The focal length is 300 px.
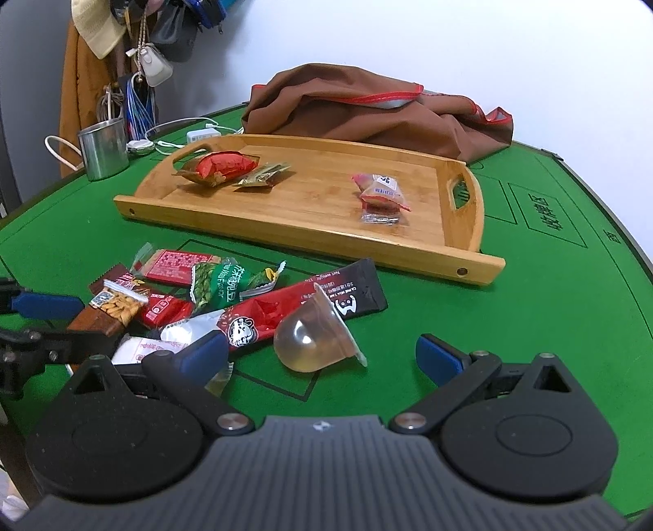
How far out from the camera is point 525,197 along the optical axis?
0.378 metres

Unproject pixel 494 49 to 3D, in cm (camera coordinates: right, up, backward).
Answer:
(47.6, 57.7, -58.5)

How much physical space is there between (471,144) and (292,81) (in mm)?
325

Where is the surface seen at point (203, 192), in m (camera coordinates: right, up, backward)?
(-0.133, 0.075, -0.318)

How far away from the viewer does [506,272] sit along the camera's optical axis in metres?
0.235

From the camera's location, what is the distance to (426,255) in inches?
8.33

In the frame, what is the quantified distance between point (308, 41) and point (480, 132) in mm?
591

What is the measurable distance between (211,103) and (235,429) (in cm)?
120.5

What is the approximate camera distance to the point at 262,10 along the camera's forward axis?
736 mm

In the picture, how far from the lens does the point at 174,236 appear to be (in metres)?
0.266

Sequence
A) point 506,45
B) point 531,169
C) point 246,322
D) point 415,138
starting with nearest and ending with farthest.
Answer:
1. point 246,322
2. point 415,138
3. point 531,169
4. point 506,45

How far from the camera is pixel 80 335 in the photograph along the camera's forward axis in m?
0.123

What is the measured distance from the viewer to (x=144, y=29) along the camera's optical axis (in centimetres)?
54.0

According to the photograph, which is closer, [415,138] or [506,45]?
[415,138]

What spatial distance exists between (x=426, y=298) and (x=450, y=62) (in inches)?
30.92

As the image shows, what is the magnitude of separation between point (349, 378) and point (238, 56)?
108.5 cm

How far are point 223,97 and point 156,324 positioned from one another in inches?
41.83

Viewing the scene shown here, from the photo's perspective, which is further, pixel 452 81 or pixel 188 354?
pixel 452 81

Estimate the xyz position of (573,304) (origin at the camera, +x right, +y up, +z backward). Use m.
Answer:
(0.224, -0.040, -0.200)

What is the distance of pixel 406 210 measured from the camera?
0.291m

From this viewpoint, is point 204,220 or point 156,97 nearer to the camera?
point 204,220

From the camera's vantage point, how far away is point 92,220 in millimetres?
295

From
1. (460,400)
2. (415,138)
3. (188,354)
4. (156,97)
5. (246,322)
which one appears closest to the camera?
(460,400)
